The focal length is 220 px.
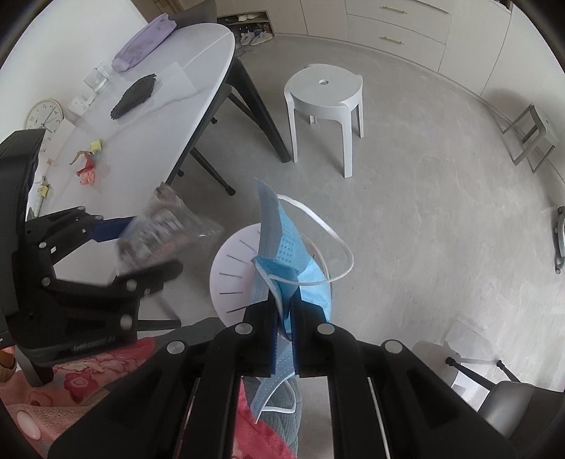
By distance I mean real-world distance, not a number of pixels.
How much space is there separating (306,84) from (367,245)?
0.689 meters

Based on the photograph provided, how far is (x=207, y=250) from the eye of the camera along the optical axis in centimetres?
104.3

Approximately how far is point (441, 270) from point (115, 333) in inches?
41.87

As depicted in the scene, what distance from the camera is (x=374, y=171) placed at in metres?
0.956

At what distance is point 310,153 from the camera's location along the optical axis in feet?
3.461

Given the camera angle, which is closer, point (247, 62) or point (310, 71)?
point (310, 71)

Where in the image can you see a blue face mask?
(283, 247)

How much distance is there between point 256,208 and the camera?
104.2cm

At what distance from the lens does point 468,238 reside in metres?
0.766

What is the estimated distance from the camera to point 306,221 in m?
0.969

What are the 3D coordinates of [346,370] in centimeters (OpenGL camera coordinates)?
(2.0, -4.1, -5.3)

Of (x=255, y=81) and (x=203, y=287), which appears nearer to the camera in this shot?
(x=203, y=287)

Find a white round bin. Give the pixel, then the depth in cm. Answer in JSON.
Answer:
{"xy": [233, 268], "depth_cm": 50.6}

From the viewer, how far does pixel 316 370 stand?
0.065m

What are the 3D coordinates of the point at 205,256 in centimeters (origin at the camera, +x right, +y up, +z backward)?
(-37.5, -11.4, -103.8)

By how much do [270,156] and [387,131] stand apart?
0.659 metres

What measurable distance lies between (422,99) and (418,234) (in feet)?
3.099

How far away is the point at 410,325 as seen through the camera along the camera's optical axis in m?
0.749

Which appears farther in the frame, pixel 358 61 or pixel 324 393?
pixel 358 61
